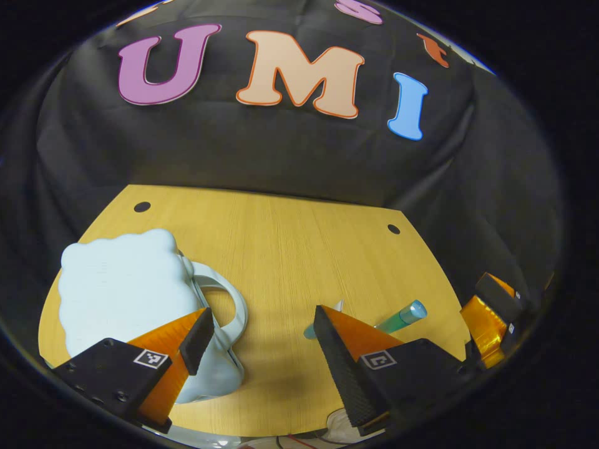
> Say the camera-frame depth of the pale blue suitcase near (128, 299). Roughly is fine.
15 centimetres
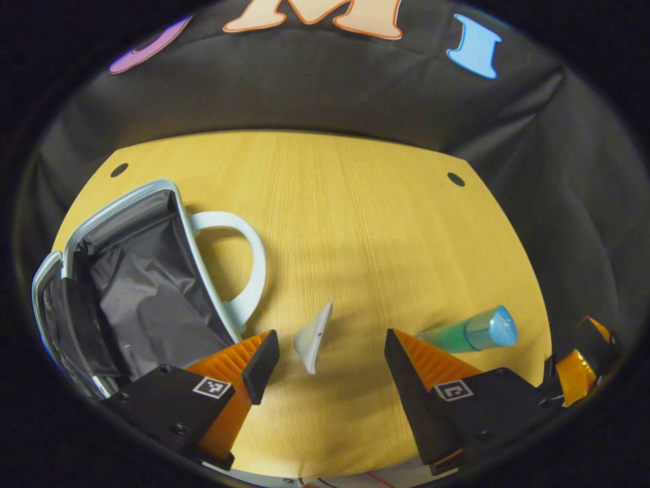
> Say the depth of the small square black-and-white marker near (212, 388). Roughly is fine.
6 centimetres
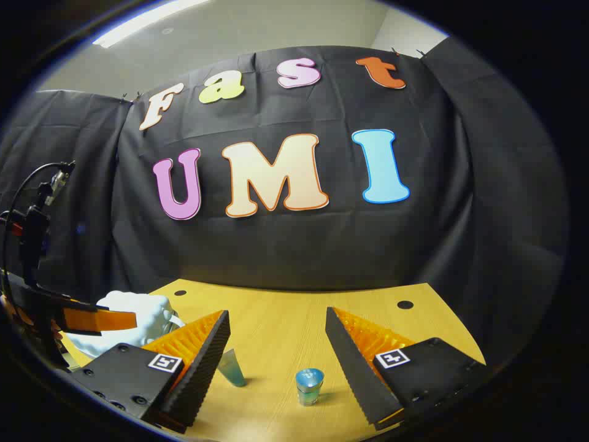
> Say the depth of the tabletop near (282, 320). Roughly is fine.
51 centimetres
